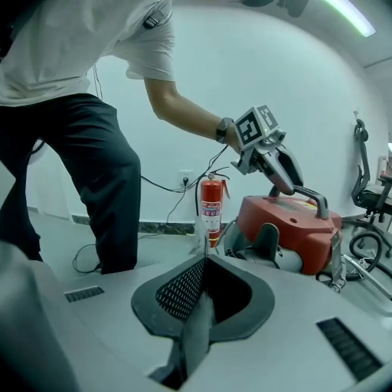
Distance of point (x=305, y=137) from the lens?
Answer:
57.1 centimeters
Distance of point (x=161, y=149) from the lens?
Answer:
68.6 centimeters
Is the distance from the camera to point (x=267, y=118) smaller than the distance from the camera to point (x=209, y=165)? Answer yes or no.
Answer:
yes
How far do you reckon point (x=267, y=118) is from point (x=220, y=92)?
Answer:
58.6 centimeters
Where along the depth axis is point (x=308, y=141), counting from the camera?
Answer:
57.7 centimeters
